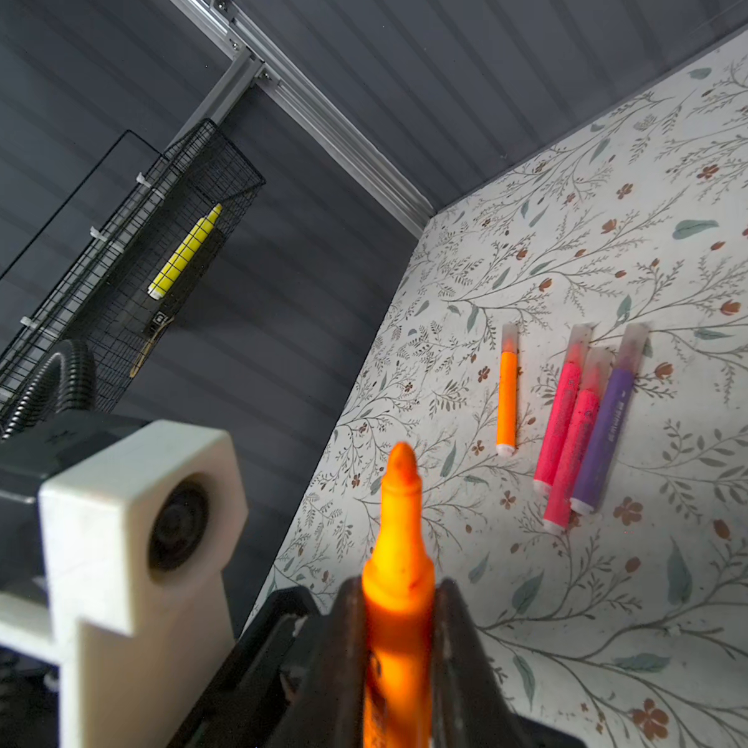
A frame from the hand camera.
Operator: Measuring the capped orange pen seen at x=506, y=401's sideways offset from the gripper along the camera's right-to-left axis, is it positive or negative?
Robot: negative
Operator: Suppose a laser rangefinder on the camera measures both. Which reflection returns later, the held orange pen seen at x=399, y=518 or the capped orange pen seen at x=506, y=401?
Robot: the capped orange pen
Operator: Would the purple pen seen at x=604, y=440 need a longer hook than the held orange pen seen at x=399, y=518 to pull it in to the camera?
Robot: yes
Operator: If this image were projected onto a thin screen and watched from behind the screen, would the purple pen seen at x=604, y=440 appear to the left or right of the held orange pen seen at x=399, y=518?
Robot: left
Operator: To give the purple pen seen at x=604, y=440 more sideways clearance from the held orange pen seen at x=399, y=518, which way should the purple pen seen at x=604, y=440 be slid in the image, right or left?
Robot: right
